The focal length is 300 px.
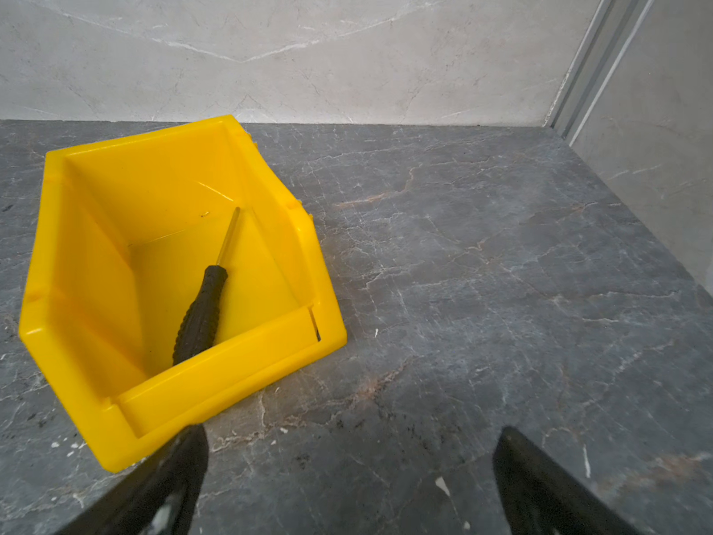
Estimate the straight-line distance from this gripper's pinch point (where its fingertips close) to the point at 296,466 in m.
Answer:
0.081

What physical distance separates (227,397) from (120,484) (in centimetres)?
8.1

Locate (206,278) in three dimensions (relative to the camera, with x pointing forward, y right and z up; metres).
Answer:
(0.208, -0.104, -0.007)

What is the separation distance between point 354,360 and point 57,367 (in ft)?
0.459

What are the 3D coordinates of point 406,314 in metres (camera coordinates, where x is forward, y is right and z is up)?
(0.215, 0.035, -0.032)

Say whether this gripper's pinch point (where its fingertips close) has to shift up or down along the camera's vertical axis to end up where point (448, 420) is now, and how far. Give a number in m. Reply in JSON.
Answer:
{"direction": "down", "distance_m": 0.031}

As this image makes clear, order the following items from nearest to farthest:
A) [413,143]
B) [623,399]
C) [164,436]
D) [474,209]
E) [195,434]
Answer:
[195,434] < [164,436] < [623,399] < [474,209] < [413,143]

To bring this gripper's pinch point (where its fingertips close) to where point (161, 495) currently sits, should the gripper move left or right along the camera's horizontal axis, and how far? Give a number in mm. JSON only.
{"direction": "left", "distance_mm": 43}

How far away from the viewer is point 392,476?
0.153 m

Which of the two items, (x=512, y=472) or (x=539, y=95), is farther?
(x=539, y=95)

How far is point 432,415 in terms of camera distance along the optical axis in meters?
0.173

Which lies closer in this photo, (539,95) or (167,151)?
(167,151)

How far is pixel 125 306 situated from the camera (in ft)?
0.620

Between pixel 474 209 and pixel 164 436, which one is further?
pixel 474 209

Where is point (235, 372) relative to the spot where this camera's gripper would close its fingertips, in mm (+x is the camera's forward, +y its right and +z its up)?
(52, -57, 2)

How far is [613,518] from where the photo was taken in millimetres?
62

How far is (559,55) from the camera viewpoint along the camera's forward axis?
1.280 ft

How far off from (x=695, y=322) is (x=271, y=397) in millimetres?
299

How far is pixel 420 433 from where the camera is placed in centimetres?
16.7

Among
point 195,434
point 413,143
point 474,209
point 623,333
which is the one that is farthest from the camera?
point 413,143

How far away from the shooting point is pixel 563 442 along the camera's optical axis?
16.6 cm

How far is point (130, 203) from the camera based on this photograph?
0.220m

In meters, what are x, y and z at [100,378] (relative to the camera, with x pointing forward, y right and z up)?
(0.130, -0.113, -0.046)

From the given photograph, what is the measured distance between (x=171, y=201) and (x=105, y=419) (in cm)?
16.1

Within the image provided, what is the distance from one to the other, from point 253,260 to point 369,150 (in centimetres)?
19.9

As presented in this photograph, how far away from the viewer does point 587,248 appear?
0.866ft

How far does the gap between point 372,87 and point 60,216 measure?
37.0cm
